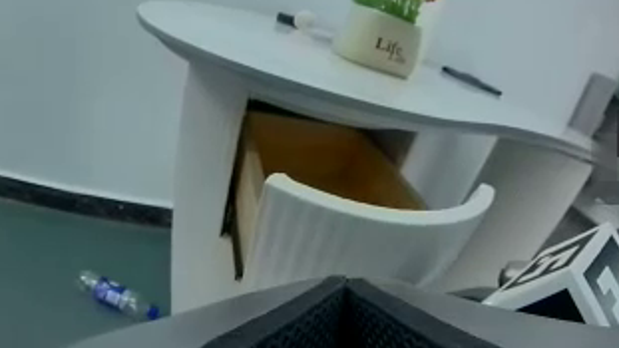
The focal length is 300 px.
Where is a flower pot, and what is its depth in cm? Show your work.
Location: (373, 38)
Edges: (341, 28), (418, 55)
Size in pixels = √((418 − 341)² + (55 − 28)²) = 82 px
Real size ≈ 11.5 cm
Distance from the camera = focal length × real size ÷ size in pixels = 300 × 11.5 ÷ 82 = 42.1 cm
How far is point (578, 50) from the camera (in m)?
1.090
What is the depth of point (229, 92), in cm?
33.6
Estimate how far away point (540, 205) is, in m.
0.701
